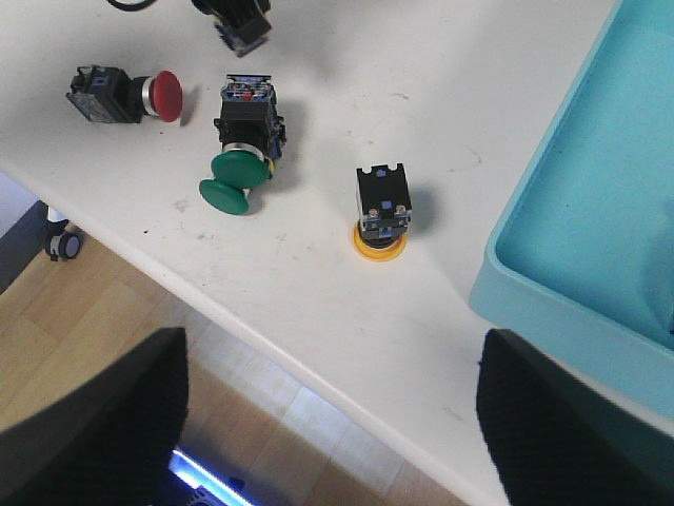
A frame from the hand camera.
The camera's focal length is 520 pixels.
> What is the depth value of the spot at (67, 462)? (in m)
0.066
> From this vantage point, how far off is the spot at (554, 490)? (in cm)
8.4
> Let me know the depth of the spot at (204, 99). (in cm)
42.7
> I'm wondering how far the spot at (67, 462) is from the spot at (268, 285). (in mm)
298
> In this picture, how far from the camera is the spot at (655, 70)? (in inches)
16.4
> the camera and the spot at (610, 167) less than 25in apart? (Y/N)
Y
